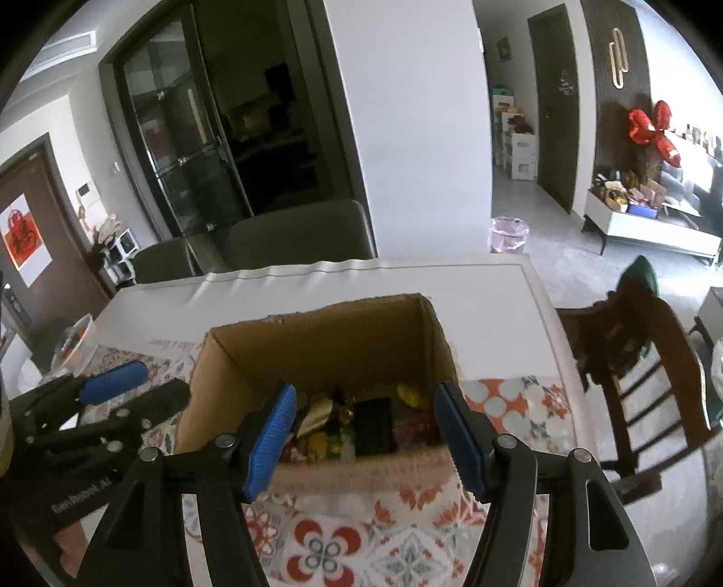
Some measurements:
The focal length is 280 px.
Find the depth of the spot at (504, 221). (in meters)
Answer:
Roughly 1.508 m from the viewpoint.
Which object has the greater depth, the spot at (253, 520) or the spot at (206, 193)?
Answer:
It's the spot at (206, 193).
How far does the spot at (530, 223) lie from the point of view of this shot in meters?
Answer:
Close to 1.973 m.
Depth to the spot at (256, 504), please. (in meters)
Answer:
0.258 m.
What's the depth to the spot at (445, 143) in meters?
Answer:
About 1.005 m.
